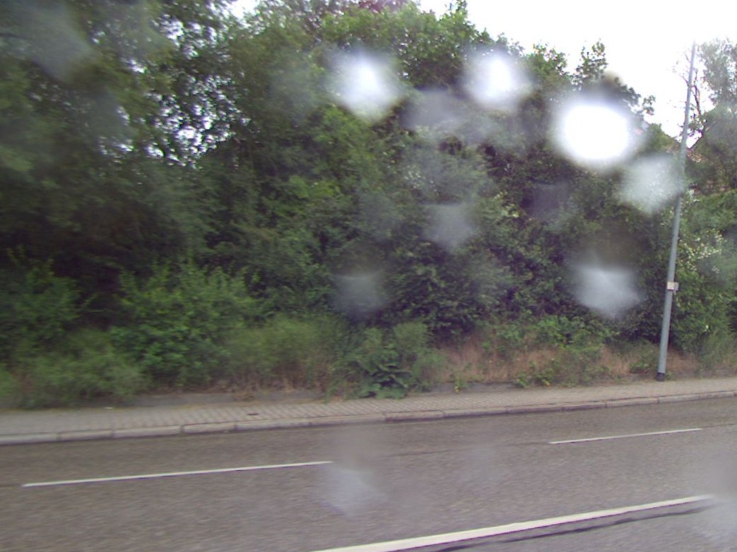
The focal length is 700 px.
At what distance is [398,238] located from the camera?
47.1 feet

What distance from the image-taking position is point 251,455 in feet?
42.4

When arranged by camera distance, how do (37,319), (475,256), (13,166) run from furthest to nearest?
(475,256) → (37,319) → (13,166)

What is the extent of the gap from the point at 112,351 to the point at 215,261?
3388mm

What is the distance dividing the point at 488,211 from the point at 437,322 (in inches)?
101

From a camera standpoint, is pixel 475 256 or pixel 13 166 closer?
pixel 13 166

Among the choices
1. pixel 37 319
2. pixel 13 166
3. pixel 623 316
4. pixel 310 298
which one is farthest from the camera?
pixel 623 316

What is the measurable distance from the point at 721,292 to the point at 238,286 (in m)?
12.7

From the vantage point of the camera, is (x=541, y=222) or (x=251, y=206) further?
(x=541, y=222)

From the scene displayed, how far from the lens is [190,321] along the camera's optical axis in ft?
42.5

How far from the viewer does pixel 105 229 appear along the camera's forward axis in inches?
516

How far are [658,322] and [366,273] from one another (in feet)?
25.0

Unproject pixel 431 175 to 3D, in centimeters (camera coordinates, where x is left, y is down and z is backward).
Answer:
(-133, -201, -1462)

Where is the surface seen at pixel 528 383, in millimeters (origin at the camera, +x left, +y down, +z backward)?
(-3414, 2216, -14569)

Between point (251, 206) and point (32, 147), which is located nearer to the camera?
point (32, 147)

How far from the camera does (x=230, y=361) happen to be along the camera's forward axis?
1299 cm

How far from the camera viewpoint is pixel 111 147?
12432mm

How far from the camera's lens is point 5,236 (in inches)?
585

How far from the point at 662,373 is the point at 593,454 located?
33.2ft

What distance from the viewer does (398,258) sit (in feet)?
46.5

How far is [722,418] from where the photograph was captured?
10458 mm

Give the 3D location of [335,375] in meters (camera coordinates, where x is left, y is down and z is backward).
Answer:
(0.60, 1.83, -13.60)

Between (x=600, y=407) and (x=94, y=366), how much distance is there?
8.76 metres
